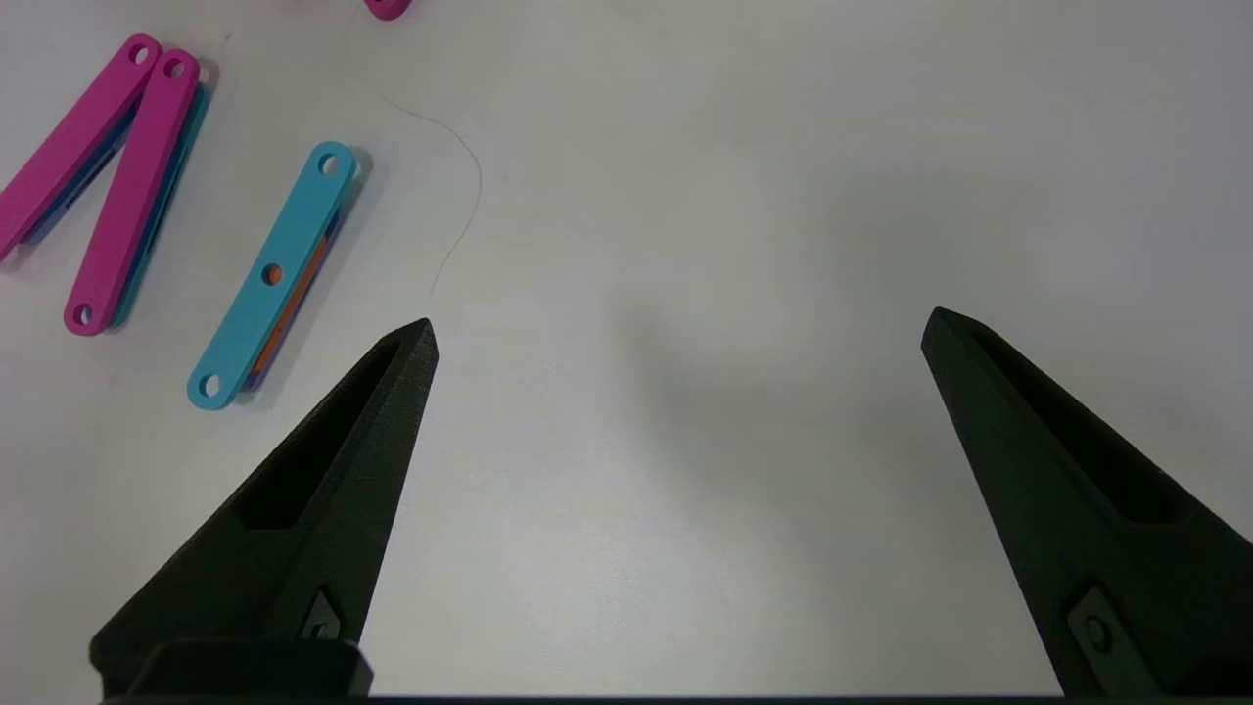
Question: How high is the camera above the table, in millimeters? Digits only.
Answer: 236

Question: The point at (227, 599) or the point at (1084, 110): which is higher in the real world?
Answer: point at (227, 599)

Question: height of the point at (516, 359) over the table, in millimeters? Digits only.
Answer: 0

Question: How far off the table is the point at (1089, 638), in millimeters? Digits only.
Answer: 148

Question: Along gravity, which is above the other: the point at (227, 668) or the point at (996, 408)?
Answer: point at (227, 668)

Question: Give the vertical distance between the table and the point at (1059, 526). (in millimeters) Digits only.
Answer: 145

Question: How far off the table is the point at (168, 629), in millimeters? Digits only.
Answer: 176

